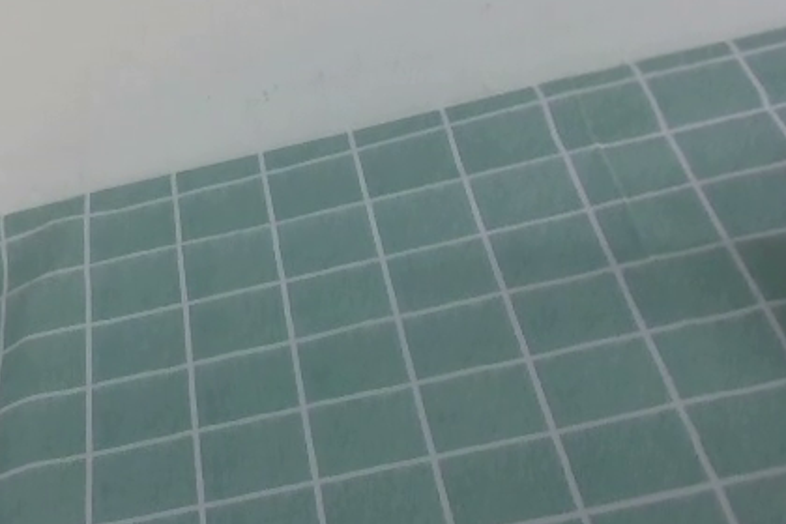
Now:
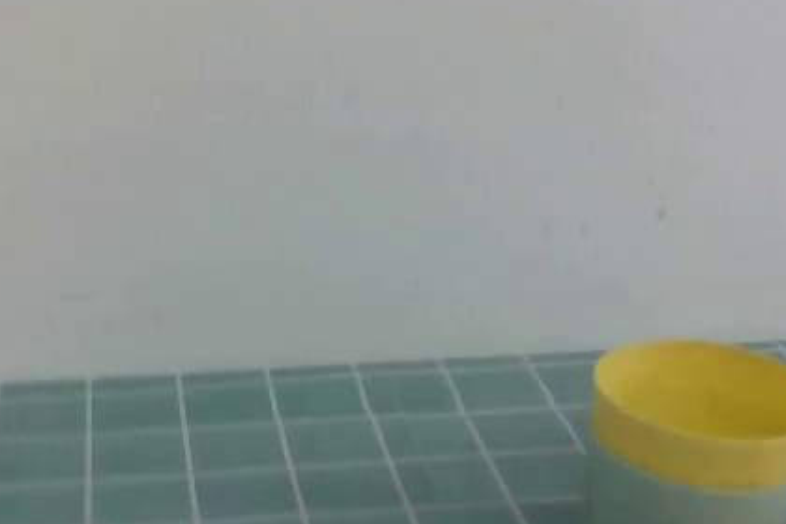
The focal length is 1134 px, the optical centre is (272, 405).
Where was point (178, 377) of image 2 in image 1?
[350, 135]
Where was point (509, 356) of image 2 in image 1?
[714, 42]
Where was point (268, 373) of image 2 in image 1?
[445, 114]
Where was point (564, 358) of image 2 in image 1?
[776, 38]
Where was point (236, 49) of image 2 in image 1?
out of view
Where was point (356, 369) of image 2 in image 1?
[540, 93]
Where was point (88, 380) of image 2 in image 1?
[260, 155]
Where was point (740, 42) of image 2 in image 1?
out of view
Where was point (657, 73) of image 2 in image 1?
out of view
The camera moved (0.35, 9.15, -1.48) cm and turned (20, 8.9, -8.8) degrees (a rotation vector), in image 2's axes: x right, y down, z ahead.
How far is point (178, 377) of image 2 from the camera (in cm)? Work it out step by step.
In image 1: (350, 135)
Lens distortion: small
Without the rotation = (350, 135) rotated by (-20, -8.9, 8.8) degrees = (182, 537)
Shift in y = 537 - 377 = 160 px
Pixels from centre = 537 - 405 = 132 px
Depth = (focal length × move down - pixels from centre × move ahead) / shift = (1134 × 9.15 - 132 × (-1.48)) / 160 = (10376.1 - (-195.36)) / 160 = 10571.46 / 160 = 66.1 cm
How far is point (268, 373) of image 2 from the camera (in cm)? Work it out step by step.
In image 1: (445, 114)
Lens distortion: small
Without the rotation = (445, 114) rotated by (-20, -8.9, 8.8) degrees = (275, 532)
Shift in y = 532 - 373 = 159 px
Pixels from centre = 532 - 405 = 127 px
Depth = (focal length × move down - pixels from centre × move ahead) / shift = (1134 × 9.15 - 127 × (-1.48)) / 159 = (10376.1 - (-187.96)) / 159 = 10564.06 / 159 = 66.4 cm
